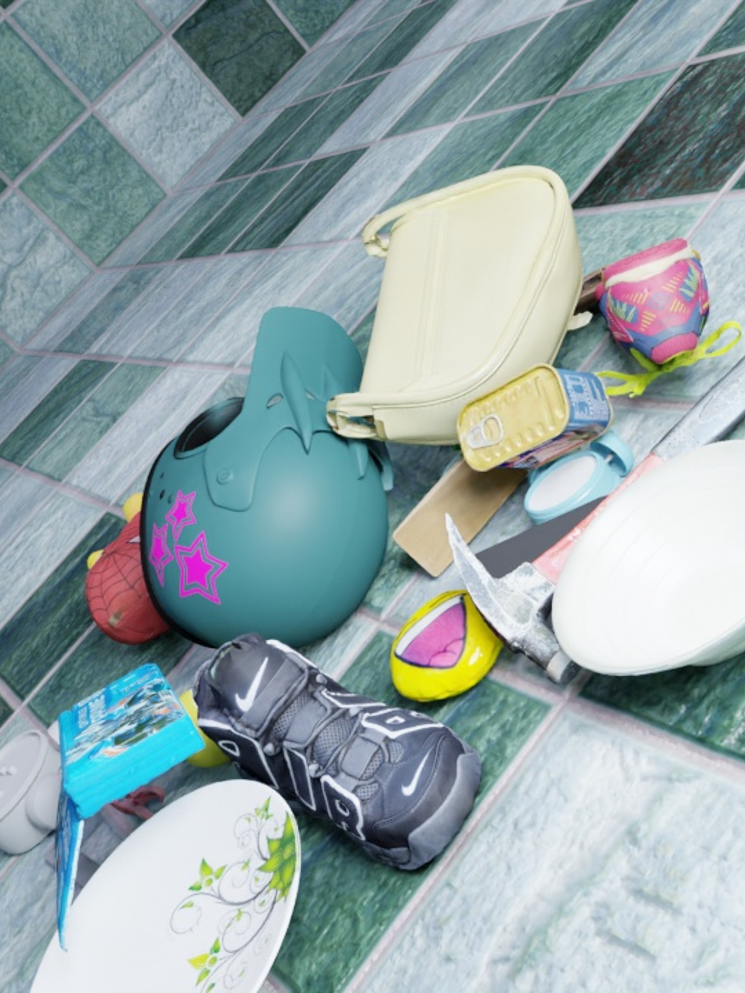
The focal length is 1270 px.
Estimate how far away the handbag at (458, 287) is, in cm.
100.6
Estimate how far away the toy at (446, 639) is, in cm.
89.5
